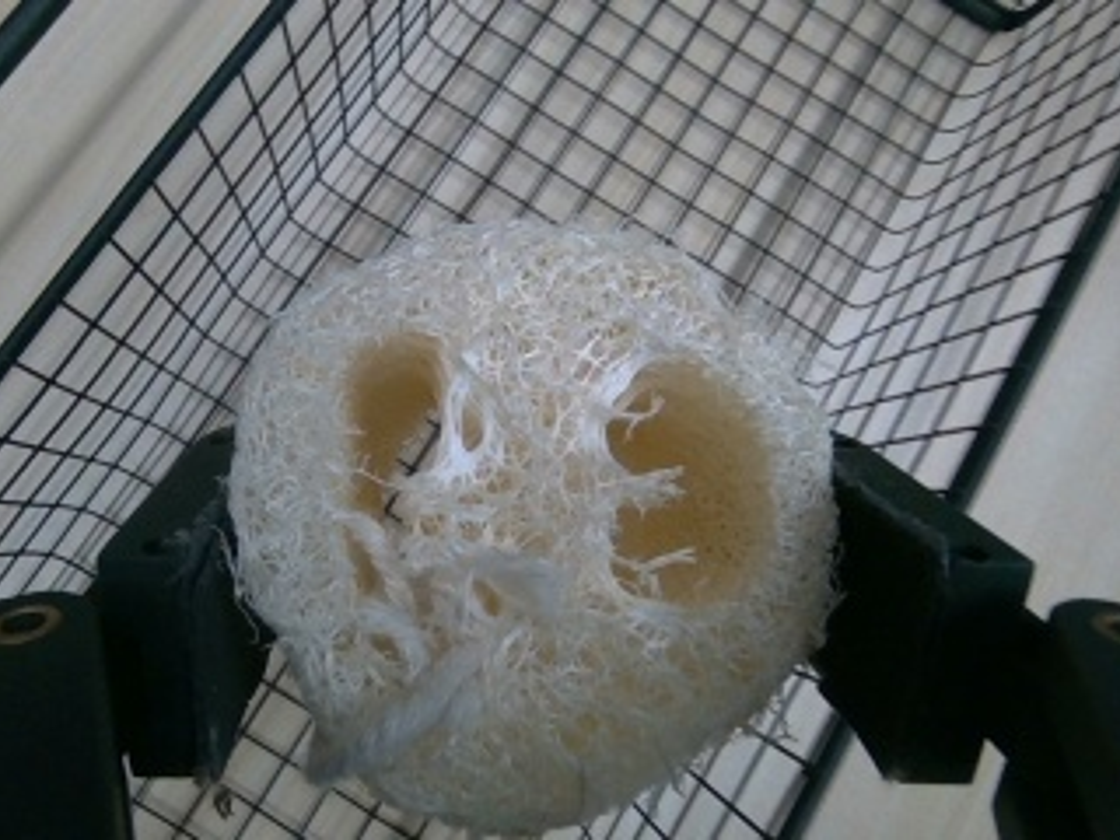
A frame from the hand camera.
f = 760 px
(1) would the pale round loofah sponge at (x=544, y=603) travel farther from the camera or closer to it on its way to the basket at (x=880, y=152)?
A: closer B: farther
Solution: B
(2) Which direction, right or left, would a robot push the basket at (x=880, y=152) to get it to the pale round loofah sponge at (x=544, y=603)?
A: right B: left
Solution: B
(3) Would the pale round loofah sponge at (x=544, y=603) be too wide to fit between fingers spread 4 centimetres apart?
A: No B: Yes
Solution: B
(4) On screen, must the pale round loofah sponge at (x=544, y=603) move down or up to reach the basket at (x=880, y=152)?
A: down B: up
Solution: B
